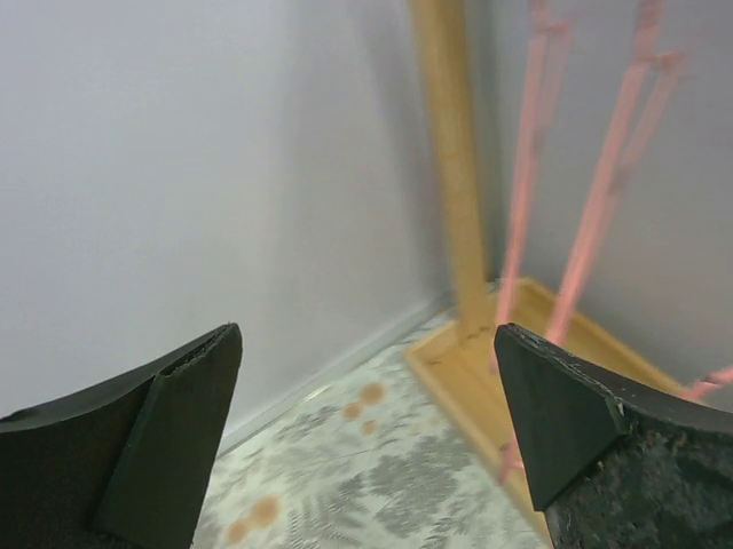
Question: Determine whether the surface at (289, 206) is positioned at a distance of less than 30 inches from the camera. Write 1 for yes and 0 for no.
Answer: 1

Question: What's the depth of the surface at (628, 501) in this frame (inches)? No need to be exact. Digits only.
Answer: 3

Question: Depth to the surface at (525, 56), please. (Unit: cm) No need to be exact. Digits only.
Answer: 51

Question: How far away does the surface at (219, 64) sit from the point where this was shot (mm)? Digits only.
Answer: 434

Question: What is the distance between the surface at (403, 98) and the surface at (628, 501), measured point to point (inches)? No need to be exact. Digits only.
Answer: 22

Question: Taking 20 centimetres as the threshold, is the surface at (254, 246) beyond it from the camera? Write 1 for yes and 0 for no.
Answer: 1

